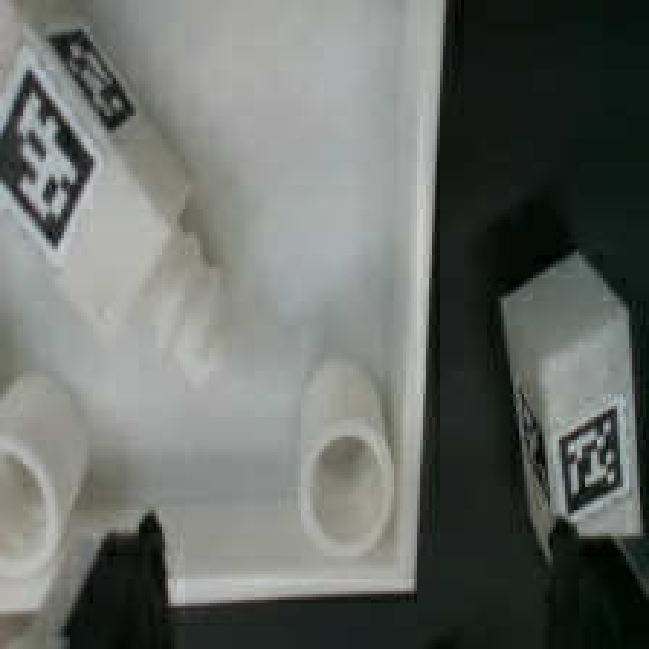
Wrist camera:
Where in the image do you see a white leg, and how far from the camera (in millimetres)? (111,181), 131 mm
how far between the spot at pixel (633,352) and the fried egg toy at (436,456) No fried egg toy in this image
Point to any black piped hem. Not found
